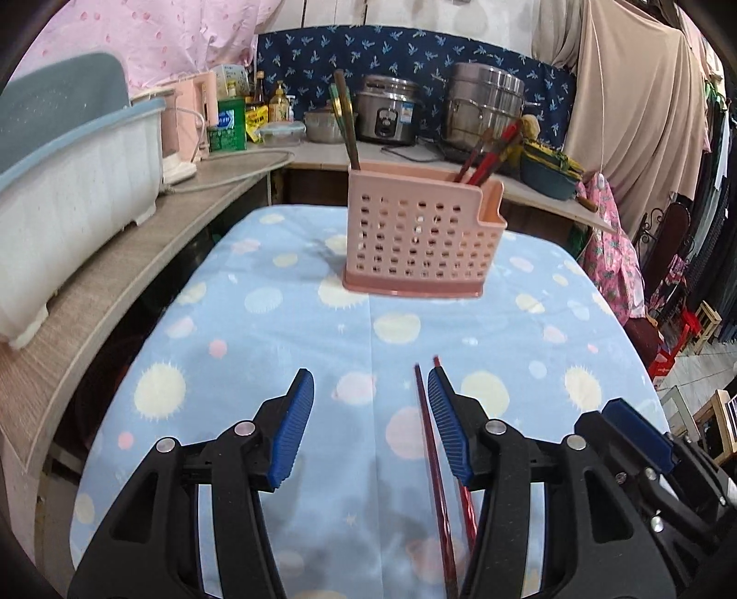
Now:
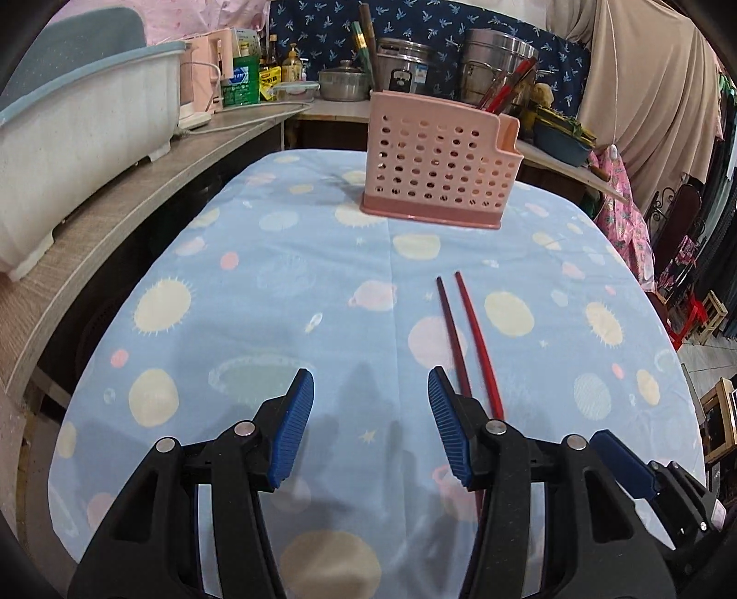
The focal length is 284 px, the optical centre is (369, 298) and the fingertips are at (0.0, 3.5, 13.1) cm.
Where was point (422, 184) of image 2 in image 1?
[403, 261]
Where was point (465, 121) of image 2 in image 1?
[445, 197]
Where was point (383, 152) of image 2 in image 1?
[363, 232]
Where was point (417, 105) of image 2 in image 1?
[396, 184]
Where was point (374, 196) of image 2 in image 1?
[355, 273]
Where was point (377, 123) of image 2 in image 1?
[356, 202]
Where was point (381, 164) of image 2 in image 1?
[361, 244]
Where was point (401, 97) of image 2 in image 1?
[380, 177]
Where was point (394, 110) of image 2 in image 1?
[373, 189]
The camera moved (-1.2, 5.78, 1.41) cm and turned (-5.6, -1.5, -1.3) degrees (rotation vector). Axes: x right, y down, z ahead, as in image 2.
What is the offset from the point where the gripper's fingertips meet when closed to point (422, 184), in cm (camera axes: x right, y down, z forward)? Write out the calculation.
Same point in image 1: (403, 261)
Lens distortion: too large to triangulate
Estimated depth ≈ 29.8 cm
Right of the camera ≈ 6.0 cm
Down from the camera ≈ -12.9 cm
From the fingertips = (right, down, depth) − fingertips = (6.0, -12.9, 29.8) − (0.0, 3.5, 13.1) = (6.0, -16.4, 16.7) cm
Between the fingers? no
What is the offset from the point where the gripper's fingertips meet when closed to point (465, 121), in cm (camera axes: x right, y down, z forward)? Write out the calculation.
Same point in image 1: (445, 197)
Lens distortion: too large to triangulate
Estimated depth ≈ 23.9 cm
Right of the camera ≈ 9.8 cm
Down from the camera ≈ -18.3 cm
From the fingertips = (right, down, depth) − fingertips = (9.8, -18.3, 23.9) − (0.0, 3.5, 13.1) = (9.8, -21.8, 10.8) cm
Between the fingers? no
